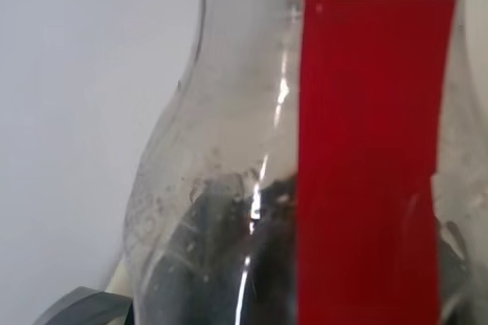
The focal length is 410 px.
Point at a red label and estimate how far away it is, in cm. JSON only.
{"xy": [375, 47], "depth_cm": 14.7}
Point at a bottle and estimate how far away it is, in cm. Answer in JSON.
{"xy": [326, 237], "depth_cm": 7.7}
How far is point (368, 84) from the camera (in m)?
0.136
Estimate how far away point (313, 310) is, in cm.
6.3
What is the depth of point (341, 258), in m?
0.071
